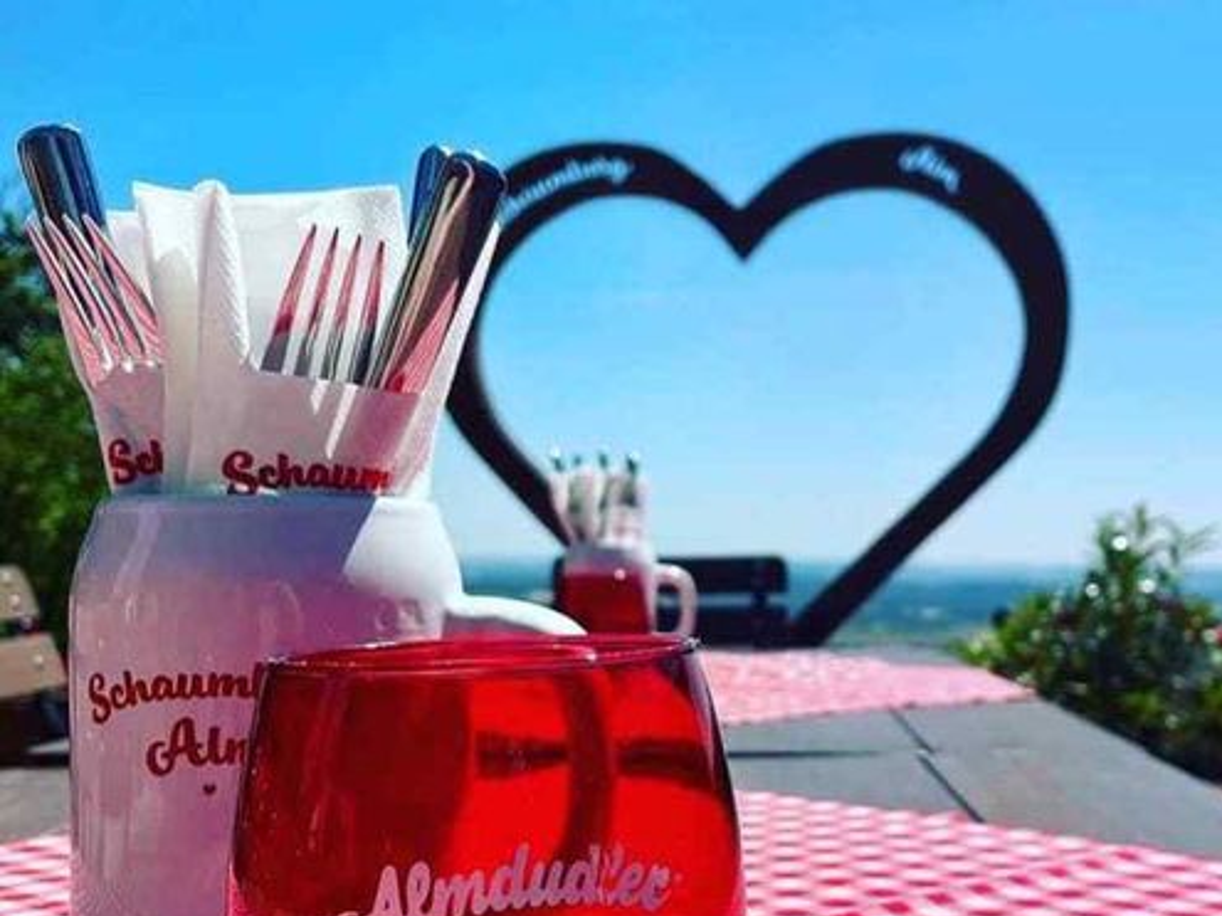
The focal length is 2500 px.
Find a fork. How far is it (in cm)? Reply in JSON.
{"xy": [97, 297], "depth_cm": 57.4}
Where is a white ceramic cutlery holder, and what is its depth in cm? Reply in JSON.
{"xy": [196, 729], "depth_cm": 55.8}
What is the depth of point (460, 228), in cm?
55.6
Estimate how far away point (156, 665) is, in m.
0.558
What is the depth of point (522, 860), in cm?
48.2
